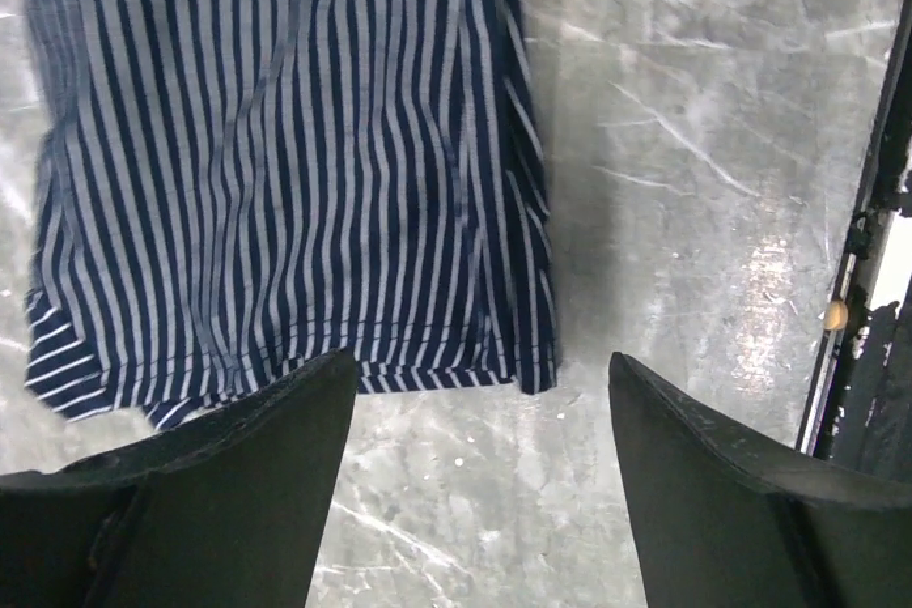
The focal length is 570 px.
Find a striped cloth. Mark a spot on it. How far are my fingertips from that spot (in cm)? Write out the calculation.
Where the fingertips would meet: at (480, 364), depth ≈ 14.9 cm
Striped cloth: at (291, 208), depth ≈ 19.9 cm
Ahead = object depth − fingertip depth = 19.9 − 14.9 = 5.0 cm
Right of the fingertips ≈ -6.9 cm
Down from the fingertips ≈ -4.9 cm
Distance = √(ahead² + right² + down²) = √(5.0² + (-6.9)² + (-4.9)²) = 9.8 cm
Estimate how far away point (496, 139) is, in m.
0.176
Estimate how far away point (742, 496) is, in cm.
6.6
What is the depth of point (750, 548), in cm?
6.4
